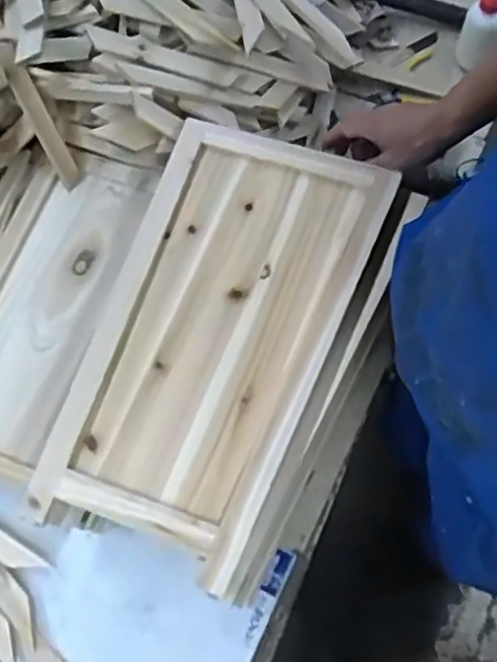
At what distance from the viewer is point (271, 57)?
0.804m

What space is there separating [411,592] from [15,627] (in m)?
0.819

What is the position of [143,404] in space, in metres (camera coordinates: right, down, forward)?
(-0.101, 0.071, 0.641)

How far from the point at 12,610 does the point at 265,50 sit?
71.2cm

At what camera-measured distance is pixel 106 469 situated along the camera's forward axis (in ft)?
2.036

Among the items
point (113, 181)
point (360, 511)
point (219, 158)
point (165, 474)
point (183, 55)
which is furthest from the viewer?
point (360, 511)

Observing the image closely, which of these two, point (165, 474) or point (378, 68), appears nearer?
point (165, 474)

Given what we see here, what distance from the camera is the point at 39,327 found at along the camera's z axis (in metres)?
0.811

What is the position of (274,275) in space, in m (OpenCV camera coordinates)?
(0.027, -0.059, 0.663)

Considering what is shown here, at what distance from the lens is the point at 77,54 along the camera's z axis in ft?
2.647

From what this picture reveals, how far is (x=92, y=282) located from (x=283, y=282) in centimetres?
28.8

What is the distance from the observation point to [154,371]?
64.9 cm

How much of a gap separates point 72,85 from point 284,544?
608 mm

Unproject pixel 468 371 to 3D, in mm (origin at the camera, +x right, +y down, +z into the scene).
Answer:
(145, 26, 413)

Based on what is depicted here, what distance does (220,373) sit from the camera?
2.102ft

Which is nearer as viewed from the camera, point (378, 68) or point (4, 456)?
point (4, 456)

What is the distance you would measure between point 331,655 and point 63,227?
949mm

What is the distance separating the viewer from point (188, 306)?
26.18 inches

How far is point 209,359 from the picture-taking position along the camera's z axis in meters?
0.650

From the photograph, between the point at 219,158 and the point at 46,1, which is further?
the point at 46,1

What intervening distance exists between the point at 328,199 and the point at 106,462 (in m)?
0.347

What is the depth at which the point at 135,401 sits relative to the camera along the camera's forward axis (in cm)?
64.3

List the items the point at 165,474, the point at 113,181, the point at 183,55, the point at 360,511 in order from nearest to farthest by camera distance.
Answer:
the point at 165,474
the point at 183,55
the point at 113,181
the point at 360,511
